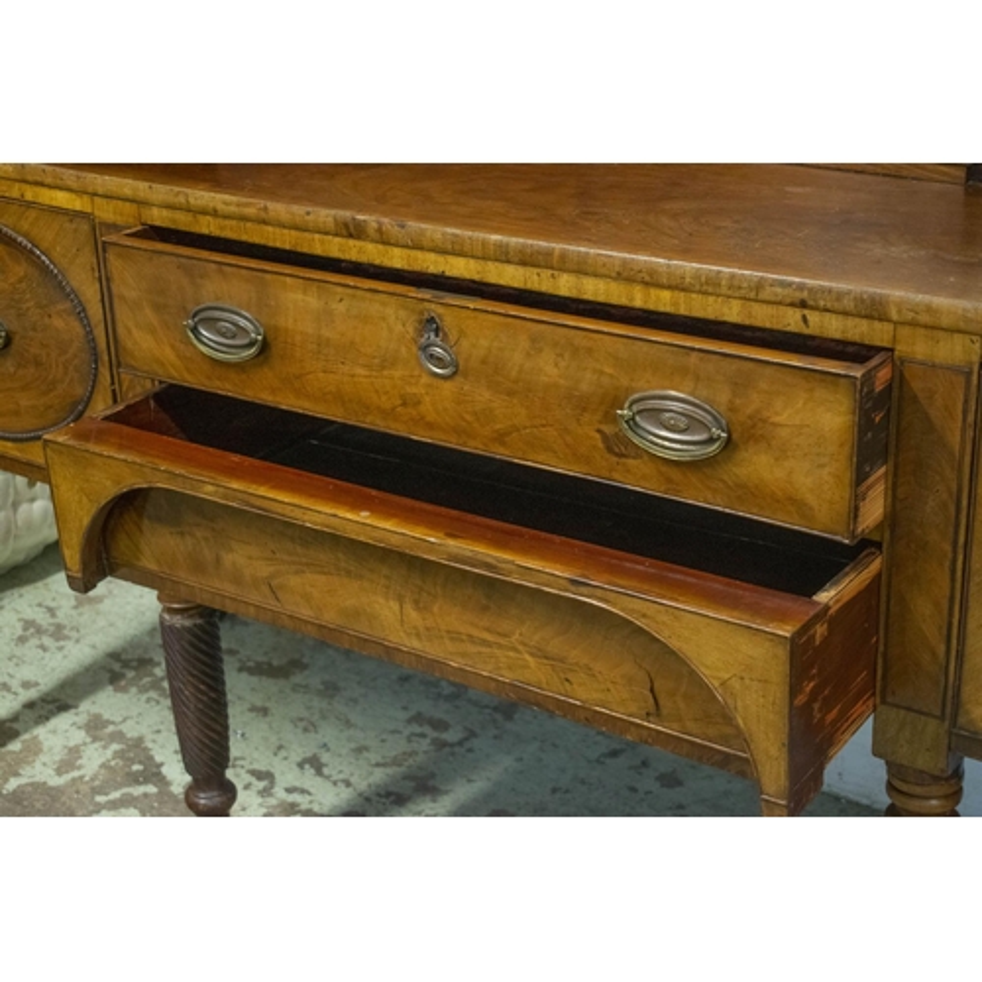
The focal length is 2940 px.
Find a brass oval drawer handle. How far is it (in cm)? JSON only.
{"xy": [672, 425], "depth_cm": 221.0}
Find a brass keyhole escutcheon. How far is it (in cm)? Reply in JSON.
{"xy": [436, 350], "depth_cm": 231.4}
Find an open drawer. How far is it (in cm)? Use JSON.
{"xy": [488, 576], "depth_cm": 229.2}
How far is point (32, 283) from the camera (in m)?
2.664
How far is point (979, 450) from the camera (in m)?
2.159
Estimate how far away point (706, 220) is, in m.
2.350
